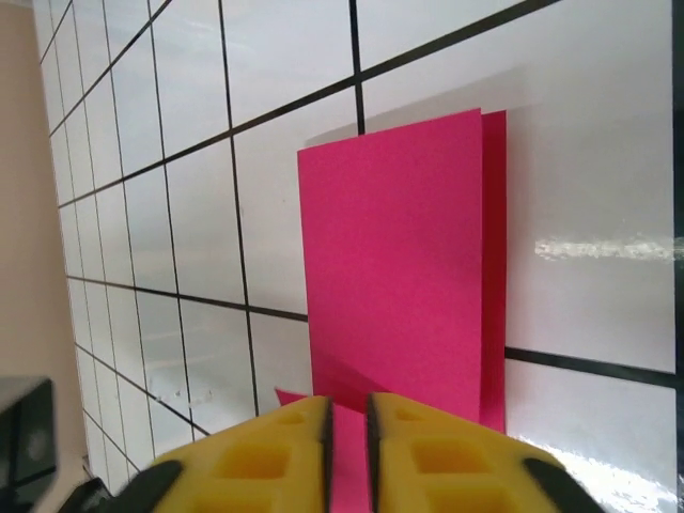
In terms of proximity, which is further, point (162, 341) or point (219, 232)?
point (162, 341)

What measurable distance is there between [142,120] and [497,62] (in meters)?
0.297

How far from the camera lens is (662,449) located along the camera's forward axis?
4.12 inches

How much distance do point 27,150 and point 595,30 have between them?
28.94 inches

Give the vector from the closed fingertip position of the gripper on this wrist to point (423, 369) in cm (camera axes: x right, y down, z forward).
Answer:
(2.7, 0.3, 5.5)

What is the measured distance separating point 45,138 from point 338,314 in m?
0.659

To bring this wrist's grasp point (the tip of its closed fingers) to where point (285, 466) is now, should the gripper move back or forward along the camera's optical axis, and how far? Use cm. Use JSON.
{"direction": "back", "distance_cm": 2.9}

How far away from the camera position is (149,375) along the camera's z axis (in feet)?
1.278

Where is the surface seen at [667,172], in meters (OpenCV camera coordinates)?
(0.076, -0.021, 0.098)

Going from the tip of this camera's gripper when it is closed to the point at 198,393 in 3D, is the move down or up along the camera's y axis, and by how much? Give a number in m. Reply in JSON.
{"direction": "down", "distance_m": 0.064}

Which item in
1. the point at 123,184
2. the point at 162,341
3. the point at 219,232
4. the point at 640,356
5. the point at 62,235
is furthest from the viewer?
the point at 62,235

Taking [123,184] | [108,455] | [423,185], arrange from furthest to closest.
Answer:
[108,455] → [123,184] → [423,185]

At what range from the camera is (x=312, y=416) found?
7.8 centimetres

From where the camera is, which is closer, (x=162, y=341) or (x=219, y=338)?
(x=219, y=338)

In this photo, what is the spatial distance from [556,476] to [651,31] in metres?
0.101

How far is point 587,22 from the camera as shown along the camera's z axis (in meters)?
0.106

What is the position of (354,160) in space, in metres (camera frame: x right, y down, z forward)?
(0.005, -0.037, 0.155)

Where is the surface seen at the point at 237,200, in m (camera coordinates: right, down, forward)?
(-0.059, -0.034, 0.240)

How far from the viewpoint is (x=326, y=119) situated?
0.180 metres

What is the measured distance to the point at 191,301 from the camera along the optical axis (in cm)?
30.0

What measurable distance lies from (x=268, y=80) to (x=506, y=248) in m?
0.144

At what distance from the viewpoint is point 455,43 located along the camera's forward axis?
5.23 inches

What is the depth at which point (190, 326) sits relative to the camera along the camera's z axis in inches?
12.07

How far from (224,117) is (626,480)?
238 millimetres

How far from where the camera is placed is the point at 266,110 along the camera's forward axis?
0.210 metres

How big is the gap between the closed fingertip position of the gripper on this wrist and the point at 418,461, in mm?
29

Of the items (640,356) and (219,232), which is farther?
(219,232)
